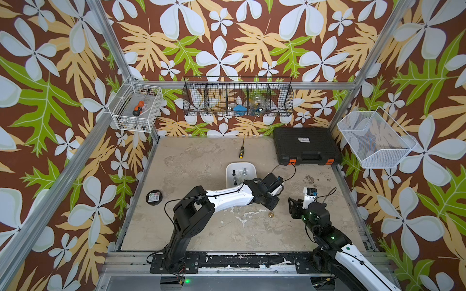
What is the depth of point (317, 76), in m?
0.930
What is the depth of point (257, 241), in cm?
81.8
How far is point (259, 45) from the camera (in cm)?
81.5
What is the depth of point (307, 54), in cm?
84.4
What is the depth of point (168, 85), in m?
0.925
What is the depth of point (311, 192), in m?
0.722
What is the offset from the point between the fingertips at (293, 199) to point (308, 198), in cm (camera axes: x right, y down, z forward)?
2.8, -2.9, -10.4
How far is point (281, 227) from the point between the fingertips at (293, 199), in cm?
15.1
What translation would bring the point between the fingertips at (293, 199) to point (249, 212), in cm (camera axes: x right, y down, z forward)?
-20.0, 8.2, 6.2
